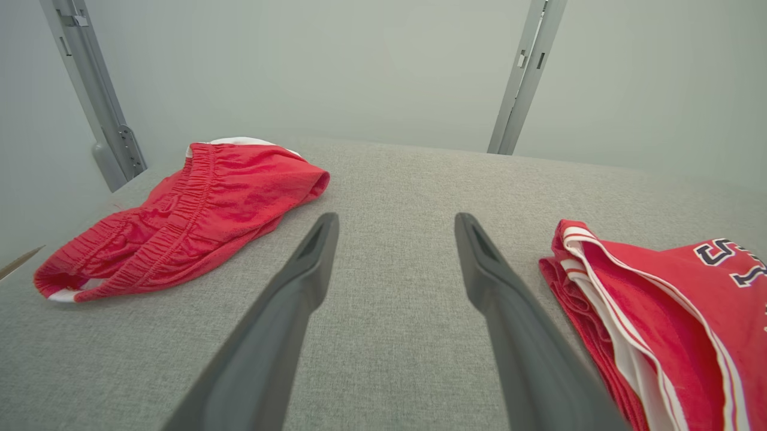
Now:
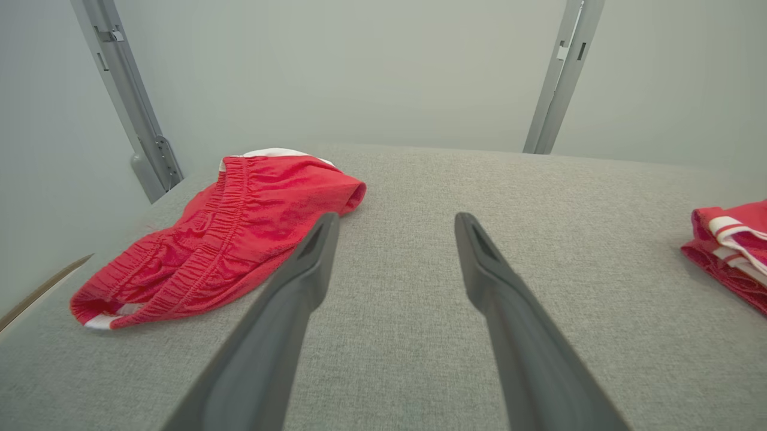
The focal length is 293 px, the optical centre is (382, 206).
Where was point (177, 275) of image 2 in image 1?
[143, 250]
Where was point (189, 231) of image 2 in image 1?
[155, 211]
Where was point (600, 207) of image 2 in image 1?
[543, 200]
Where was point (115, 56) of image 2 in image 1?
[78, 41]
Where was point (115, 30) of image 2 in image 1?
[79, 14]
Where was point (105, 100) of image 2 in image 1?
[67, 85]
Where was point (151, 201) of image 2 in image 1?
[112, 190]
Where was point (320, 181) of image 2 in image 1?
[285, 169]
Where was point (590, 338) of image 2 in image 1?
hidden
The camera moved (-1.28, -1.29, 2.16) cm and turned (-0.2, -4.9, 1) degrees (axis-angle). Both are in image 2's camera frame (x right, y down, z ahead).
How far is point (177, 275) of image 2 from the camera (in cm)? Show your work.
Match in image 1: (143, 250)
Lens distortion: small
With the camera's turn undone = (143, 250) rotated by (0.2, 4.9, -1) degrees = (183, 250)
Shift in y = 250 − 275 = -25 px
Pixels from centre = 250 − 206 = 44 px
Depth = (focal length × move down − pixels from centre × move ahead) ÷ shift = (293 × (-1.29) − 44 × 2.16) ÷ (-25) = (-377.97 − 95.04) ÷ (-25) = -473.01 ÷ (-25) = 18.9 cm
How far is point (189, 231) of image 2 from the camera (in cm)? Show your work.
Match in image 1: (155, 211)
Lens distortion: small
With the camera's turn undone = (155, 211) rotated by (0.2, 4.9, -1) degrees = (193, 213)
Shift in y = 213 − 231 = -18 px
Pixels from centre = 213 − 206 = 7 px
Depth = (focal length × move down − pixels from centre × move ahead) ÷ shift = (293 × (-1.29) − 7 × 2.16) ÷ (-18) = (-377.97 − 15.12) ÷ (-18) = -393.09 ÷ (-18) = 21.8 cm
